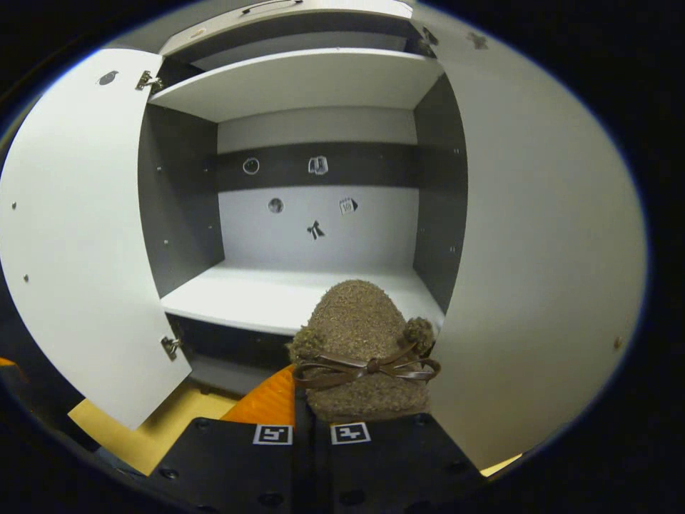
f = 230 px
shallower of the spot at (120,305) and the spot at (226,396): the spot at (120,305)
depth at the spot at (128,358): 195 mm
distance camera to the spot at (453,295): 262 mm
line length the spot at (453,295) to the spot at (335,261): 354 mm
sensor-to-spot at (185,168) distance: 366 mm
